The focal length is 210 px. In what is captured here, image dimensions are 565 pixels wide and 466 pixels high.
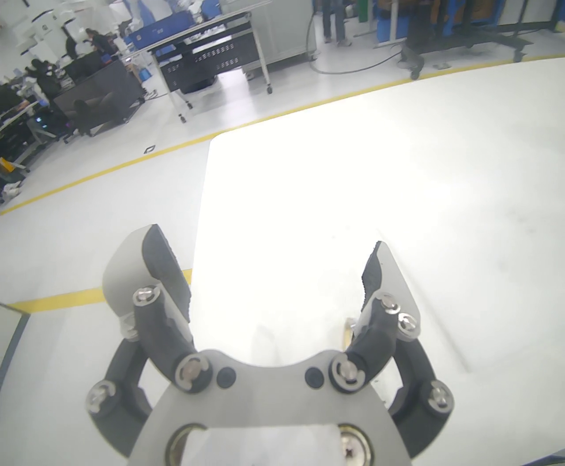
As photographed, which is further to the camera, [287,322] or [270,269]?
[270,269]

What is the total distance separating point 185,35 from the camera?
1.723m

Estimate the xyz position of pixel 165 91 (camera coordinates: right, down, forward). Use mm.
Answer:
(-1750, -2281, 3288)

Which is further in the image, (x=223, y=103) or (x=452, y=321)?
(x=223, y=103)

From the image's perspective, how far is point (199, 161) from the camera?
1812 millimetres

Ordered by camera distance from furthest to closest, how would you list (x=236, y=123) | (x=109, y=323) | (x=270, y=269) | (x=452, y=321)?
(x=236, y=123) > (x=109, y=323) > (x=270, y=269) > (x=452, y=321)

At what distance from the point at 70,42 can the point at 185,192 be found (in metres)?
2.752

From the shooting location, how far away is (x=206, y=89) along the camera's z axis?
2.860 meters

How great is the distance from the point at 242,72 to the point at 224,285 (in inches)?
138.93

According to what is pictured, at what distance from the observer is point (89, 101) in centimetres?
254.3

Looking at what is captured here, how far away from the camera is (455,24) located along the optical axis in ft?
5.796

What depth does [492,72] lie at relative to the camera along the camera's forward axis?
0.406 meters

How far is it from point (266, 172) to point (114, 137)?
3364mm

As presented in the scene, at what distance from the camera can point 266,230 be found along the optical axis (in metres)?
0.313

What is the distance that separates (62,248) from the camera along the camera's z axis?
5.321 feet

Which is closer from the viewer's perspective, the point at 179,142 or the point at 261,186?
the point at 261,186

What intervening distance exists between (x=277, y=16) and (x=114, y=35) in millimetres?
2810

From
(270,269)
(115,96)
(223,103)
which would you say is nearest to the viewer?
(270,269)

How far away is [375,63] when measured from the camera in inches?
81.67

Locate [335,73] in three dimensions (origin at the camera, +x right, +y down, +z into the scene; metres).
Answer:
(0.642, -1.680, 2.149)

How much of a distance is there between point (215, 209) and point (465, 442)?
396mm

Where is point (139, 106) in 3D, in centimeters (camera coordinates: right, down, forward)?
(-214.0, -200.5, 321.9)

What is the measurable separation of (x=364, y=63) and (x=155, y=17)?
2302 mm
